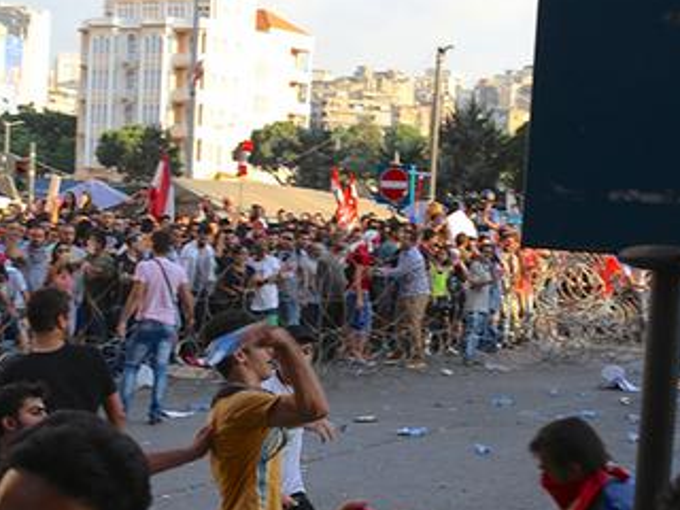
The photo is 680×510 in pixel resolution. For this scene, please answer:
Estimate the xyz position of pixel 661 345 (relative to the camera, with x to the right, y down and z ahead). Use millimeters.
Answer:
(635, 178, 2842)

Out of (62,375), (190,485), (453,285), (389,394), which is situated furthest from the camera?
(453,285)

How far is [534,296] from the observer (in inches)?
942

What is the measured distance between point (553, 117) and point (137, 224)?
2045 centimetres

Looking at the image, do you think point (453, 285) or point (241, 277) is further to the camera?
point (453, 285)

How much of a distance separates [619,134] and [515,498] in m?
8.35

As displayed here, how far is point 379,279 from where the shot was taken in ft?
66.3

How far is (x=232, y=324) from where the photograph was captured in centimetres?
642

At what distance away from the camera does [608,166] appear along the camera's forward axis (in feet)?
9.49

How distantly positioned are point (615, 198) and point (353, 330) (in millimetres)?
16916

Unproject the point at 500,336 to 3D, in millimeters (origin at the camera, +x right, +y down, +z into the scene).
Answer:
(2583, 1317, 23297)

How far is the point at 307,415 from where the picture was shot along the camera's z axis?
524cm

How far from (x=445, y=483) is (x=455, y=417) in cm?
401

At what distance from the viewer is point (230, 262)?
1854 cm

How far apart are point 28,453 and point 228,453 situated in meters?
3.08

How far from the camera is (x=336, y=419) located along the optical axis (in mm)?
14691

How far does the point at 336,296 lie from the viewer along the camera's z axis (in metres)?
19.6

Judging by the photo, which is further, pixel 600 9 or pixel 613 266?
pixel 613 266

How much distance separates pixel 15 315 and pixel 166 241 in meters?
2.02

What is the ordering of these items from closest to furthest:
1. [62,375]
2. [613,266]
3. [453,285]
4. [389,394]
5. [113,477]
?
[113,477]
[62,375]
[389,394]
[453,285]
[613,266]

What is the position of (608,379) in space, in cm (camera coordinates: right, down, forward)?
(355, 164, 1904)

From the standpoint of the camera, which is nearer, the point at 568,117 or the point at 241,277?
the point at 568,117

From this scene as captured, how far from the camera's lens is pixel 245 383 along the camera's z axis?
6016mm
